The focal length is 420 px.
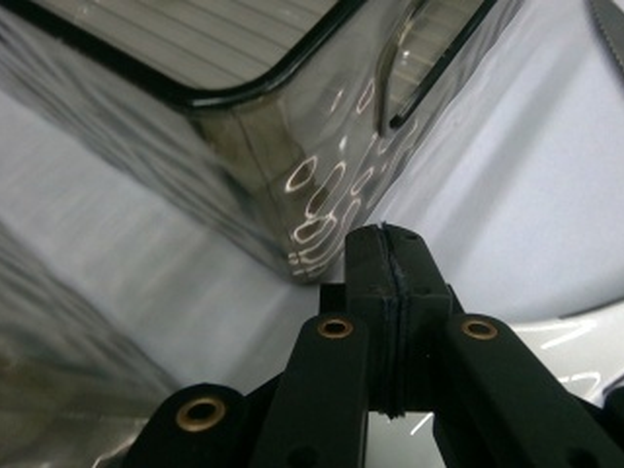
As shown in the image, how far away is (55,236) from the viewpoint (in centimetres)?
13.9

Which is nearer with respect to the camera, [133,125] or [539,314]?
[133,125]

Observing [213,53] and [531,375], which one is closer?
[531,375]

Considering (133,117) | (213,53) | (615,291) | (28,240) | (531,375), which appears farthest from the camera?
(213,53)

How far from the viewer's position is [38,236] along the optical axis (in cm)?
14.0

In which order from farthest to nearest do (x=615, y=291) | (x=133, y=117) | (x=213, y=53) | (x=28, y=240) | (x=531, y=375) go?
(x=213, y=53) > (x=28, y=240) > (x=615, y=291) > (x=133, y=117) > (x=531, y=375)

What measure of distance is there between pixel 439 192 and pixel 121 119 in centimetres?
8.9

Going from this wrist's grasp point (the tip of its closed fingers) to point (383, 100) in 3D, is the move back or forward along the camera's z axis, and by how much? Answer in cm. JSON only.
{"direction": "back", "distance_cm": 2.6}

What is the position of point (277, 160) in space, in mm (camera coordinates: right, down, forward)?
(-5, -12, 69)

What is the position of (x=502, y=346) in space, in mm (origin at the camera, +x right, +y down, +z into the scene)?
(29, 17, 63)

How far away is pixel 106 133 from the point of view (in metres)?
0.107

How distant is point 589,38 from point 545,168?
0.200 ft

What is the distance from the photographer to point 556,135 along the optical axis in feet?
0.434

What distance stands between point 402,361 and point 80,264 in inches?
4.15

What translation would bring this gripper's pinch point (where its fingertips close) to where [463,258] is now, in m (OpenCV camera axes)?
(0.026, 0.000, 0.008)

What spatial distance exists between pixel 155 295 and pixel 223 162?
7.4 cm

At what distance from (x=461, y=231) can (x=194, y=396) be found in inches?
3.61

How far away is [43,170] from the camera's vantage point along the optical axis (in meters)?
0.150

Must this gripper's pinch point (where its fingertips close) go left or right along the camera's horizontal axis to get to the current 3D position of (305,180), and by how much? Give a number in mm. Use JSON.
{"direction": "left", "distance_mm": 19}

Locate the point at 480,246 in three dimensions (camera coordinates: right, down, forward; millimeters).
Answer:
(50, 4, 121)

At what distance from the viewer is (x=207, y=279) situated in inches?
5.01

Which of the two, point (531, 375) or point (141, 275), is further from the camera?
point (141, 275)

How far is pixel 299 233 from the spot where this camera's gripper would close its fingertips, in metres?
0.028

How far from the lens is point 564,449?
0.146ft

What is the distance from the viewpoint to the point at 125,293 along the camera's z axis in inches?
5.06

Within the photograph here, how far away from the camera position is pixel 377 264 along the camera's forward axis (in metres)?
0.086

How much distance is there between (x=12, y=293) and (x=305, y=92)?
0.119 meters
